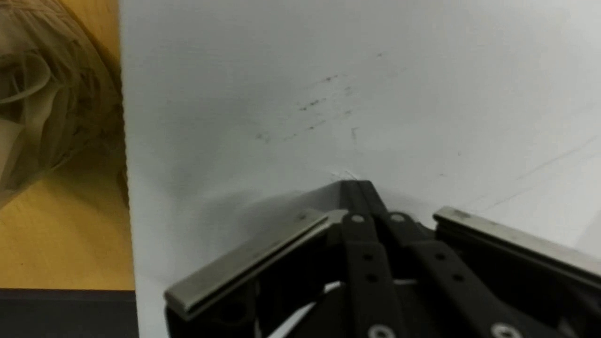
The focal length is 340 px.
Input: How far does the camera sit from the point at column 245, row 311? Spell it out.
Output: eighty-seven millimetres
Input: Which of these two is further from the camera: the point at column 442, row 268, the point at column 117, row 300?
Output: the point at column 117, row 300
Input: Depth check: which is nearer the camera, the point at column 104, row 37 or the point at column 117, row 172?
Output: the point at column 104, row 37
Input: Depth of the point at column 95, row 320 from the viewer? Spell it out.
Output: four hundred fifty-eight millimetres
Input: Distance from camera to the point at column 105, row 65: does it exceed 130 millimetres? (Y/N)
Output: Y
